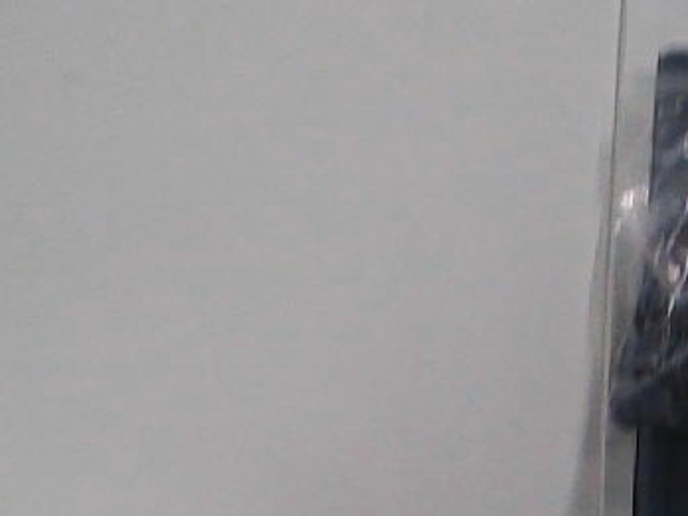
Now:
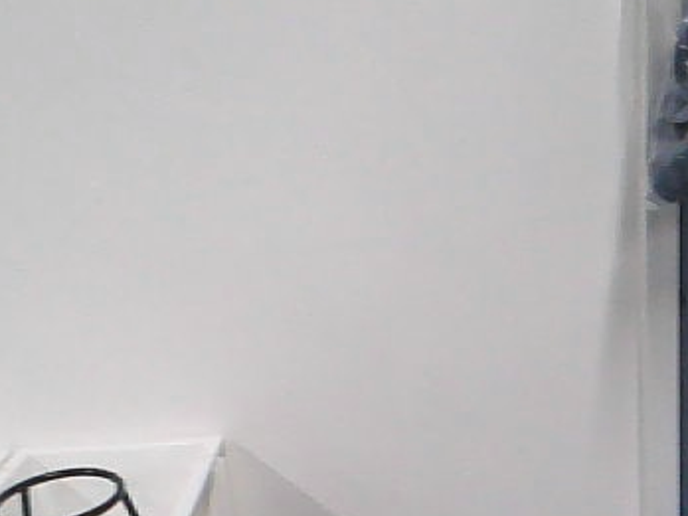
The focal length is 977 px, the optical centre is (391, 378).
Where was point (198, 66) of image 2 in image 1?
[226, 269]
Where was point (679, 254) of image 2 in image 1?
[634, 468]
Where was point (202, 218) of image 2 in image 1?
[212, 398]
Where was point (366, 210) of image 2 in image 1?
[360, 404]
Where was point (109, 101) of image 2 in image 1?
[144, 292]
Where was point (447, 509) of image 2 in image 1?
out of view
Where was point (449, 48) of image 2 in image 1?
[444, 274]
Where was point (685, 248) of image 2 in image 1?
[639, 464]
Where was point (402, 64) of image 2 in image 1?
[402, 284]
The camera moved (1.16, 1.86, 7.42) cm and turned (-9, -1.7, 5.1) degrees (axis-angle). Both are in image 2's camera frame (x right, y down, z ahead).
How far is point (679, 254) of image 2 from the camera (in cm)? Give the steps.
Same point in image 1: (634, 468)
Lens distortion: small
Corrected for the turn = (634, 468) rotated by (9, 1.7, -5.1) degrees = (665, 291)
Parallax in y = 291 - 254 = 37 px
Pixels from centre = 291 - 378 = -87 px
Depth = (focal length * move down - pixels from centre * move ahead) / parallax = (977 * 1.86 - (-87) * 7.42) / 37 = (1817.22 - (-645.54)) / 37 = 2462.76 / 37 = 66.6 cm
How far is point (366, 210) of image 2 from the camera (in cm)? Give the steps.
Same point in image 1: (360, 404)
Lens distortion: small
Corrected for the turn = (360, 404) rotated by (9, 1.7, -5.1) degrees = (384, 251)
Parallax in y = 251 - 210 = 41 px
Pixels from centre = 251 - 378 = -127 px
Depth = (focal length * move down - pixels from centre * move ahead) / parallax = (977 * 1.86 - (-127) * 7.42) / 41 = (1817.22 - (-942.34)) / 41 = 2759.56 / 41 = 67.3 cm
